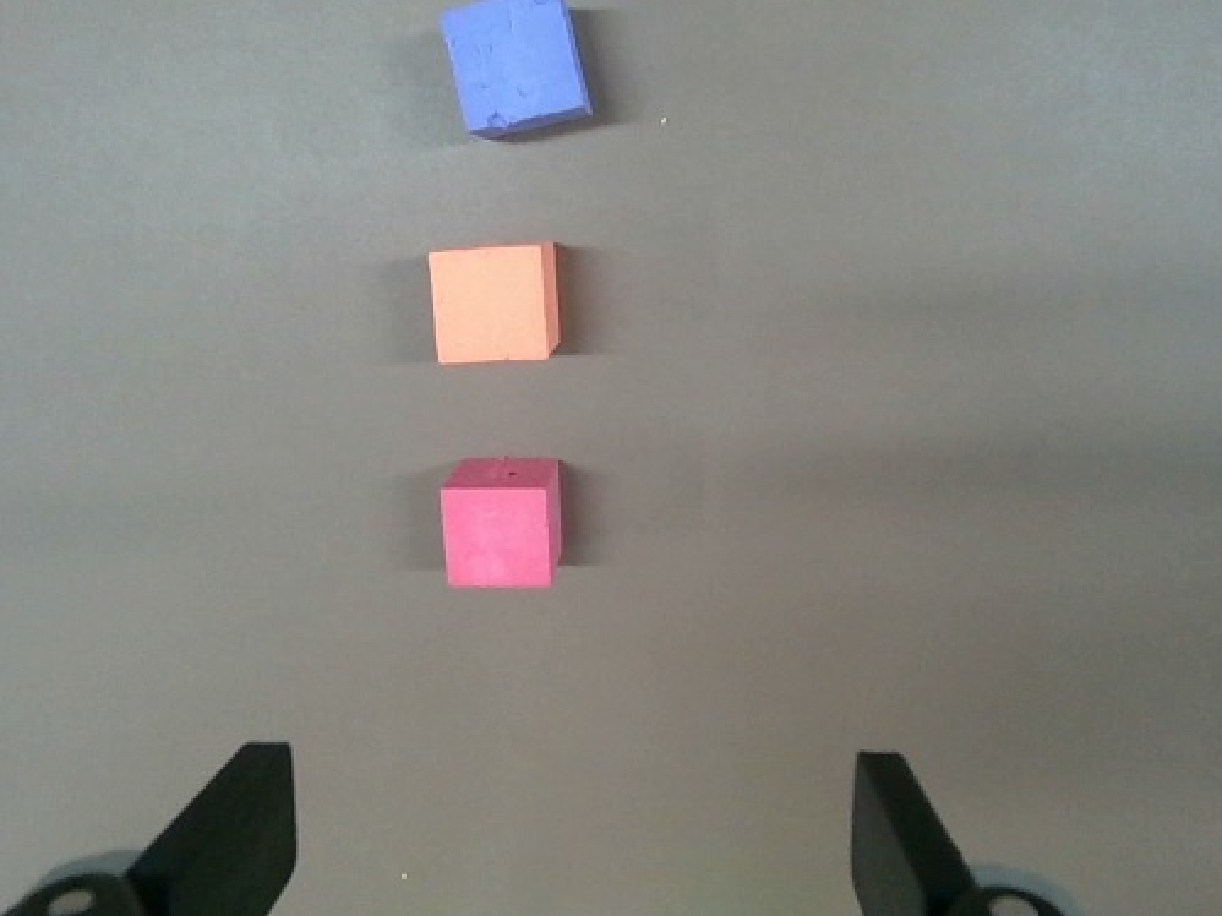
* **the orange block depth value (inches):** 19.5
* **required jaw opening for the orange block (inches):** 2.5
